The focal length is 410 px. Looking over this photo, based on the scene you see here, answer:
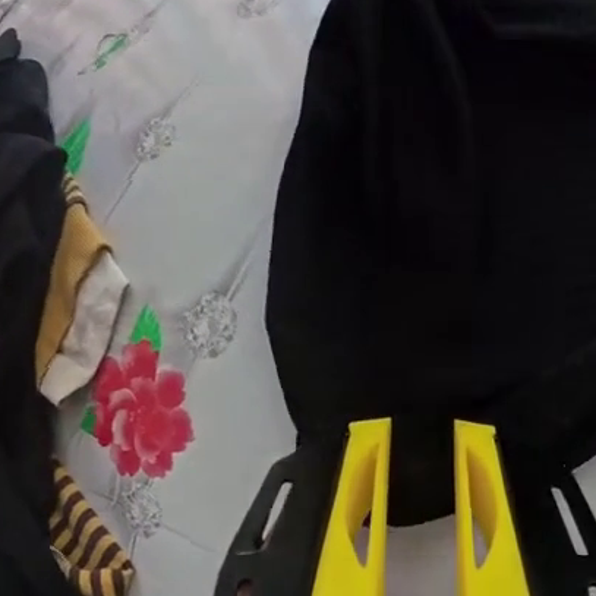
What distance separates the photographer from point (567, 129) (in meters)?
0.192

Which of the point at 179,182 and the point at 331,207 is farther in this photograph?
the point at 179,182

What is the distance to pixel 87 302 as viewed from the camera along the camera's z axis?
279mm

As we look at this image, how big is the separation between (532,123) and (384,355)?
0.153m

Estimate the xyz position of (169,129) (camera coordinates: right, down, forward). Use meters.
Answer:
(-0.096, -0.122, 0.295)

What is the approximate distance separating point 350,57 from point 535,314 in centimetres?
18.5

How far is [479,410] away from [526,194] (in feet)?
0.385

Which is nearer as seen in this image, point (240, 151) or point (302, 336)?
point (302, 336)

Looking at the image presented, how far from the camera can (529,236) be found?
0.190 metres

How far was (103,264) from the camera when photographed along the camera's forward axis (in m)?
0.279

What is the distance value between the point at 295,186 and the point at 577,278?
0.155 m

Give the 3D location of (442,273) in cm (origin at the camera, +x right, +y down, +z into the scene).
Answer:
(7.0, -1.4, 19.8)

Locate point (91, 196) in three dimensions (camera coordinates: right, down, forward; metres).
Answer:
(-0.162, -0.084, 0.315)

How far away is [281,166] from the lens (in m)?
0.250

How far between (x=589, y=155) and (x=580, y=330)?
4.00 inches

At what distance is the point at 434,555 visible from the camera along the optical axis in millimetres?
173

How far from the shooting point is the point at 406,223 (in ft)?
0.682

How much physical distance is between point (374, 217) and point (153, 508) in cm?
22.1

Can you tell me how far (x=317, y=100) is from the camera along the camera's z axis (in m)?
0.236

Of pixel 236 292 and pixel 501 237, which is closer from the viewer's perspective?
pixel 501 237

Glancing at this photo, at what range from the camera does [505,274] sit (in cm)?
18.8
